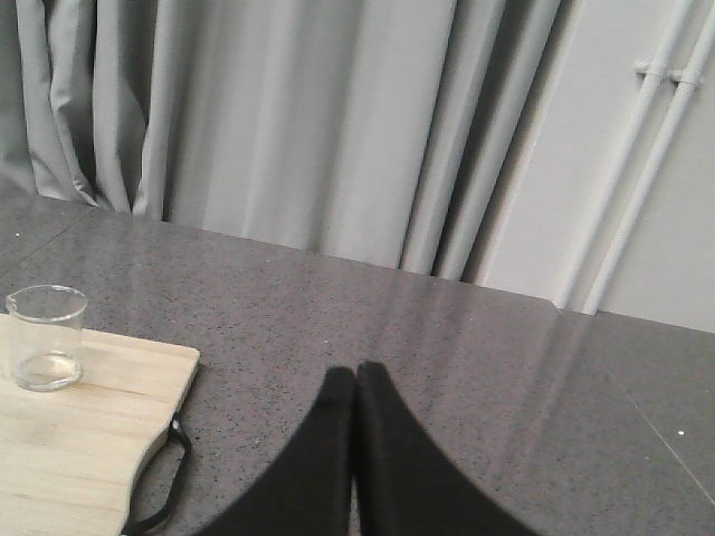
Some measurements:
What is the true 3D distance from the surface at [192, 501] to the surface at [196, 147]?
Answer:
529mm
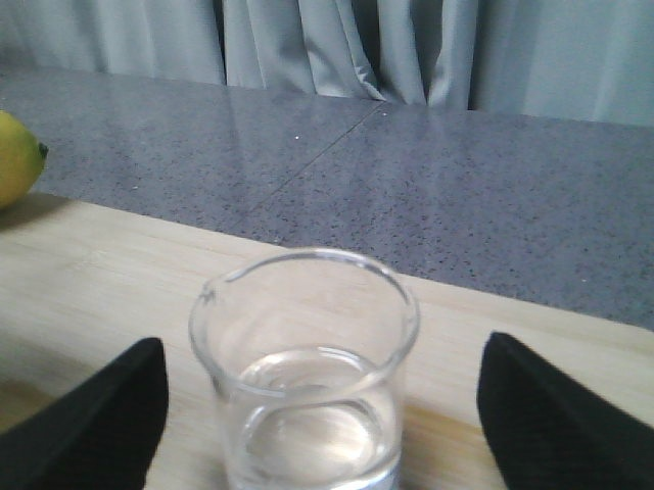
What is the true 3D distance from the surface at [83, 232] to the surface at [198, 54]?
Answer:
404mm
